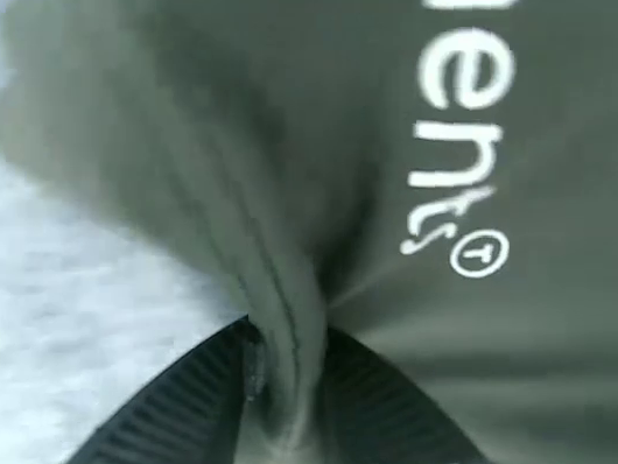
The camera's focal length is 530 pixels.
i need the depth for the spot at pixel x=176, y=402
In cm, please. Tell me briefly. Somewhere near 10.0 centimeters.
Tell me the distance from the camera to the spot at pixel x=7, y=420. In cm, please. Answer in a sentence. The spot at pixel x=7, y=420 sits about 14.3 centimeters away.
how far away is the spot at pixel x=201, y=426 from the camera in this shot
In cm, please. Answer in a sentence. Its depth is about 9.6 centimeters.
Could you estimate how far the spot at pixel x=148, y=431 is from the camera? In cm, please. Tell me briefly. 9.2 centimeters or so.
I'd like the distance from the camera to the spot at pixel x=222, y=395. In cm, please. Answer in a sentence. The spot at pixel x=222, y=395 sits about 10.5 centimeters away.
